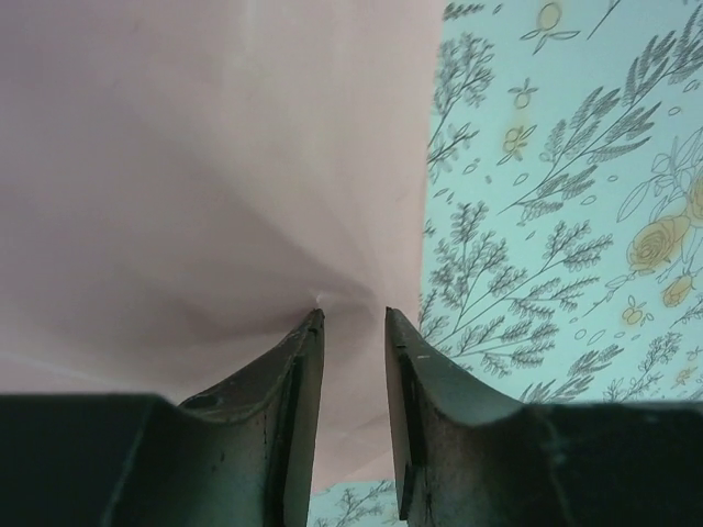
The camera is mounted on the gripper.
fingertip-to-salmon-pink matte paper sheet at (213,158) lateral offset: left 4.6cm
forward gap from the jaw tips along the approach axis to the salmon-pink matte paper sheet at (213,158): 3.8cm
